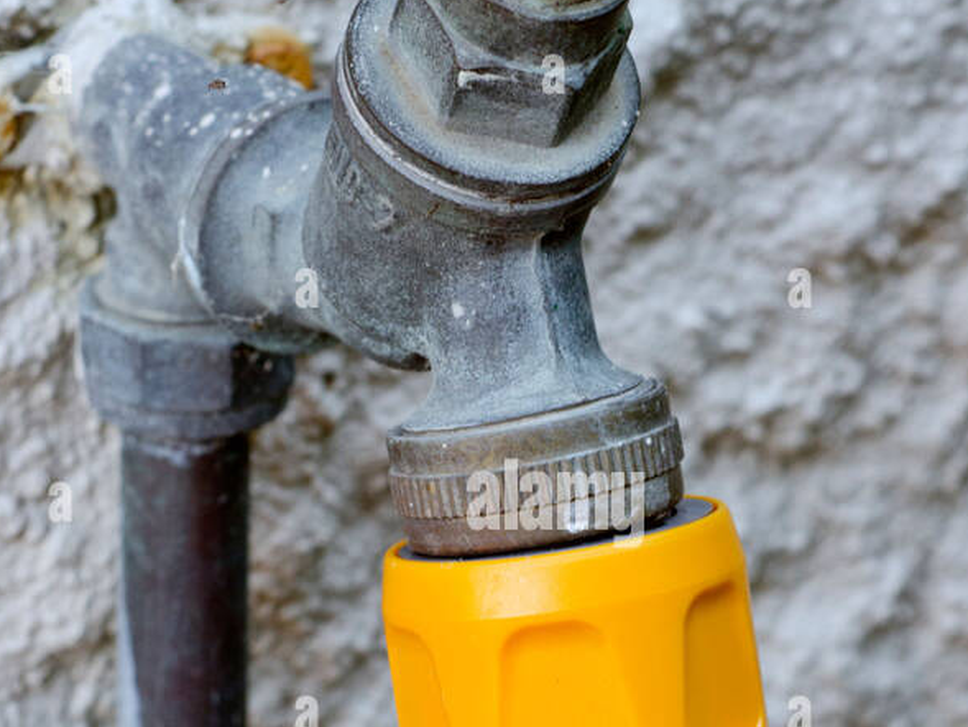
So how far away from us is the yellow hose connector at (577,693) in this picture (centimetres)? 35.4 cm
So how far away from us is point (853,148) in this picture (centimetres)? 47.2 cm
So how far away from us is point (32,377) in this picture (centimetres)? 43.6 cm
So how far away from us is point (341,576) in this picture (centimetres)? 46.4 cm
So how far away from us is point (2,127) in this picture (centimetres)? 42.0 cm
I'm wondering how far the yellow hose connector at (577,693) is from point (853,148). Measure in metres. 0.147 m
